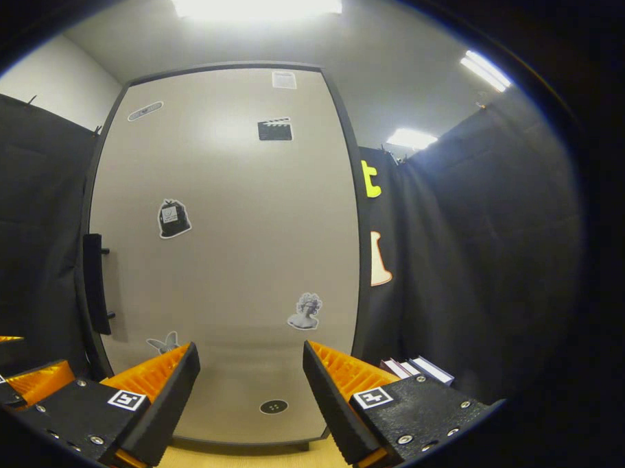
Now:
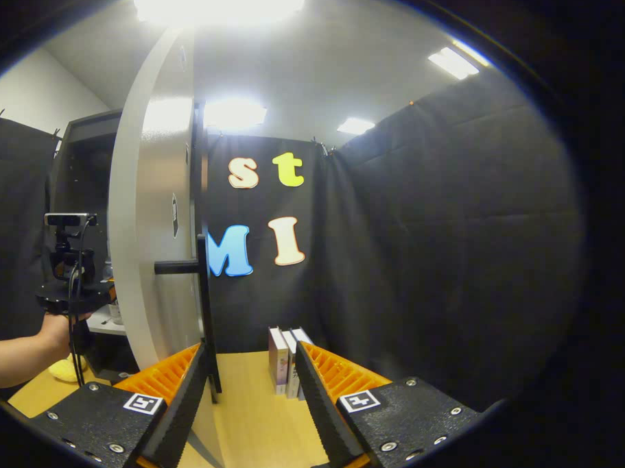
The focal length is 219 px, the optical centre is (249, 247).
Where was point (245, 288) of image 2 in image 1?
hidden
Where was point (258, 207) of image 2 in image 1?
hidden
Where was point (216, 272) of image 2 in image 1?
hidden
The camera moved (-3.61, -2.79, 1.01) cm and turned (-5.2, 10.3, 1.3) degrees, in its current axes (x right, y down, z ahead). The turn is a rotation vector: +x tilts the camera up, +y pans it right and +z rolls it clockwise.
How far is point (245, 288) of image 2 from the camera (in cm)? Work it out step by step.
Same point in image 1: hidden, so can't triangulate
Depth by eye ~ 104.2 cm
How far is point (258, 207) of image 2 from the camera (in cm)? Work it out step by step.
Same point in image 1: hidden, so can't triangulate
Depth by eye ~ 117.0 cm
